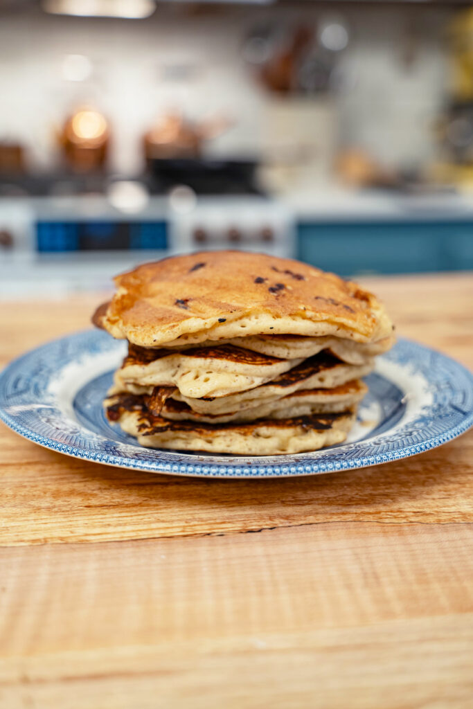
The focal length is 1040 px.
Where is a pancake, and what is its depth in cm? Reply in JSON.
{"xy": [237, 302], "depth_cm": 48.8}
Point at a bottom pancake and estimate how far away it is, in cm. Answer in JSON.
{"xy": [230, 433], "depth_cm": 49.3}
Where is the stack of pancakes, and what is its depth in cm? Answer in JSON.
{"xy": [240, 353], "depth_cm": 49.4}
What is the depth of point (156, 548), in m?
0.43
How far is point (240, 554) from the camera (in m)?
0.43
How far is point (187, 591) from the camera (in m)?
0.40
